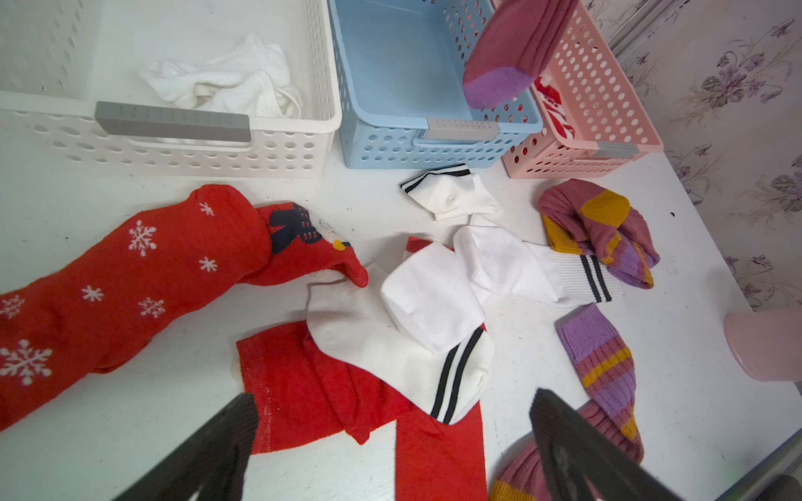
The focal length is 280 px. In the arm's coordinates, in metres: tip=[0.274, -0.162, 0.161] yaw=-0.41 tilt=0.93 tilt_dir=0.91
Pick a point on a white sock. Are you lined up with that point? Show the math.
White sock: at (352, 327)
Spot straight below the gripper: (339, 392)
Offset right in the image ≈ 0.006 m
Offset up in the image ≈ 0.044 m
Image right, in the arm's axes = (cos(yaw), sin(yaw)) = (cos(-0.41), sin(-0.41)) = (0.917, -0.399)
Image up, in the arm's axes = (-sin(yaw), cos(yaw)) = (0.399, 0.917)
Move = offset right × image right + offset up × image up = 0.006 × (0.917, -0.399) + 0.044 × (0.399, 0.917) = (0.023, 0.038) m
Target = tip + move = (0.274, -0.162) + (0.023, 0.038) = (0.297, -0.124) m
Length of the move = √(0.023² + 0.038²) = 0.044 m
Lined up (within 0.02 m)? 0.044 ≥ 0.02, so no
